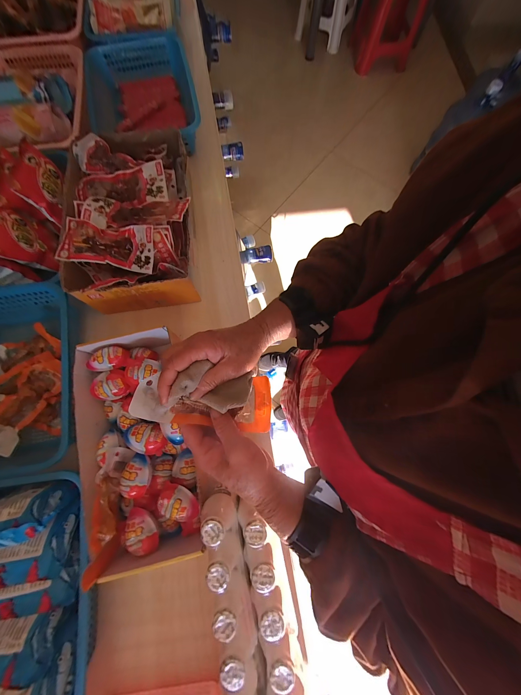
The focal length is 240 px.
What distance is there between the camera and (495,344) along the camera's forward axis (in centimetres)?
11.9

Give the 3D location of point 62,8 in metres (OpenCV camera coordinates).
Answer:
(-0.523, -0.894, 0.625)

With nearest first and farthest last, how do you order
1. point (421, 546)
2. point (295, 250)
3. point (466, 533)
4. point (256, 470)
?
point (466, 533)
point (421, 546)
point (256, 470)
point (295, 250)

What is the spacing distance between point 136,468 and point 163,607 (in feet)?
0.853

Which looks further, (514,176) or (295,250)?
(295,250)

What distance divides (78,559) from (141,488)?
14.3 cm

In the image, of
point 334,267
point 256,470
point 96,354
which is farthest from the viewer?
point 96,354

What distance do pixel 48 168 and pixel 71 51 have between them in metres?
0.420

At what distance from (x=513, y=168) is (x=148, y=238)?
18.32 inches

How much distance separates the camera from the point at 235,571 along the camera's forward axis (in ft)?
1.125

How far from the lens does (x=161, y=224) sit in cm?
44.6

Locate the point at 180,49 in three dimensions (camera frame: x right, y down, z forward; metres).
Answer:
(-0.200, -0.741, 0.591)

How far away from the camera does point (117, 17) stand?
2.101 ft

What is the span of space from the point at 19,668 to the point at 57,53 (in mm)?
1224

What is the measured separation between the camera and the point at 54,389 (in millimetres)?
471

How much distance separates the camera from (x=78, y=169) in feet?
1.656

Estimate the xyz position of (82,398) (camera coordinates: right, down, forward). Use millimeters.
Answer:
(-320, 91, 426)

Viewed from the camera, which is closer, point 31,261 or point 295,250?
point 31,261

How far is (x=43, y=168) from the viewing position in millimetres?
463

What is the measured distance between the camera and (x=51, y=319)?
520mm

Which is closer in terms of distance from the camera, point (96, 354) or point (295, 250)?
point (96, 354)

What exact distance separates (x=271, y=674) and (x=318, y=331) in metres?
0.411

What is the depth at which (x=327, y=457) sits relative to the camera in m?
0.240
